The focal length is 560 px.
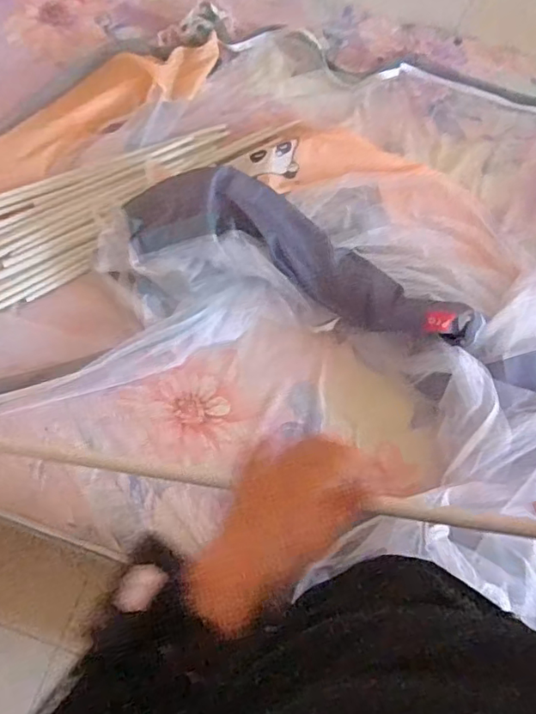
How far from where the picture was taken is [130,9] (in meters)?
1.301

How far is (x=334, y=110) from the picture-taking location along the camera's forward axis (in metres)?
1.245

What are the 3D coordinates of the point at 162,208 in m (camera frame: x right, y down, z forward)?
(-0.194, -0.275, 1.033)

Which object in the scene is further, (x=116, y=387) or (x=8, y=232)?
(x=8, y=232)

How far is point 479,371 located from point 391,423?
0.568 ft

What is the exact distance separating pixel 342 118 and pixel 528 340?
642 millimetres

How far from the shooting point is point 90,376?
939 mm

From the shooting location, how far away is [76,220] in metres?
1.080

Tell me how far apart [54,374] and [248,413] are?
1.158 ft

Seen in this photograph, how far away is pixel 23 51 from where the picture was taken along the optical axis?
1259mm

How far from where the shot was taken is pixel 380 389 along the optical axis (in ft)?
3.329

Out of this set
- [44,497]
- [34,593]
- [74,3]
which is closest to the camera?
[44,497]

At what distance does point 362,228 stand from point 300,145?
0.222 metres

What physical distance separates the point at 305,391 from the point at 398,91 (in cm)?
77.2

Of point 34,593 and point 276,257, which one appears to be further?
point 34,593

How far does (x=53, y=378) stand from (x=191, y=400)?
0.247 meters

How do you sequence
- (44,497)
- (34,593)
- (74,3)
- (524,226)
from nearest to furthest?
(44,497) → (524,226) → (74,3) → (34,593)

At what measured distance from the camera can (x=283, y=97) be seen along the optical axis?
1.245 m

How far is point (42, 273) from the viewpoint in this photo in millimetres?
1048

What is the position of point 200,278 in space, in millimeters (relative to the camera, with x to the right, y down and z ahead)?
(-121, -141, 1005)

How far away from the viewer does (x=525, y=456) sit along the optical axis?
918mm

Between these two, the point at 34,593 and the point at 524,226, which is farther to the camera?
the point at 34,593

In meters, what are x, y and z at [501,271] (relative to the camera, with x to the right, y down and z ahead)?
(0.440, -0.161, 1.056)
